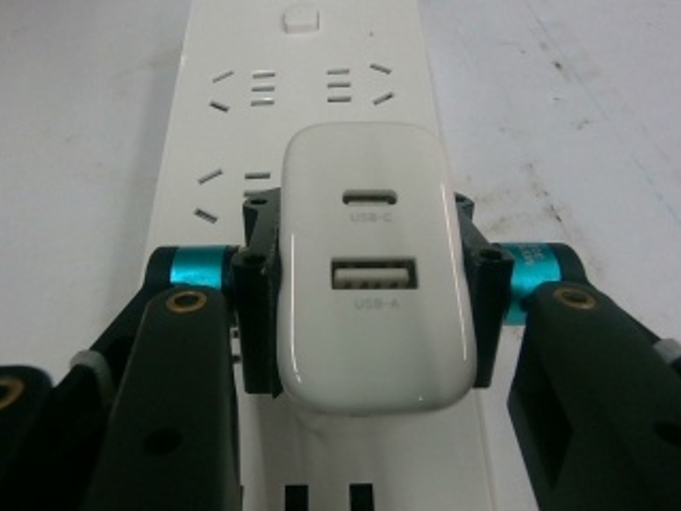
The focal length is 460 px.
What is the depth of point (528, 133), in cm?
17.8
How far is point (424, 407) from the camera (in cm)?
8.2
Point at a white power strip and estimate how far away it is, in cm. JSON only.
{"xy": [292, 96], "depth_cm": 15.3}
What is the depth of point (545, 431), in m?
0.069
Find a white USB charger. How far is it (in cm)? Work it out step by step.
Location: (373, 265)
Opposite edges: (284, 269), (462, 269)
Apparent size = 462 - 284 = 178 px
Real size ≈ 3.4 cm
Depth = focal length * real size / apparent size = 460 * 3.4 / 178 = 8.8 cm
